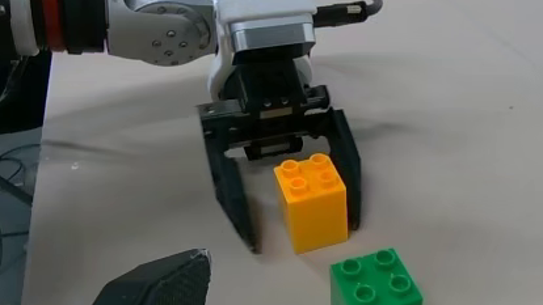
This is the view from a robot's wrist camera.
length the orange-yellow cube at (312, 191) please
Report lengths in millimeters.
Maybe 46 millimeters.
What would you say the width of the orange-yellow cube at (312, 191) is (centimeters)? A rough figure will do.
About 3 centimeters, judging by the image.
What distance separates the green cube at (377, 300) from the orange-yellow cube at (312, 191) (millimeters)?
Looks like 73 millimeters.
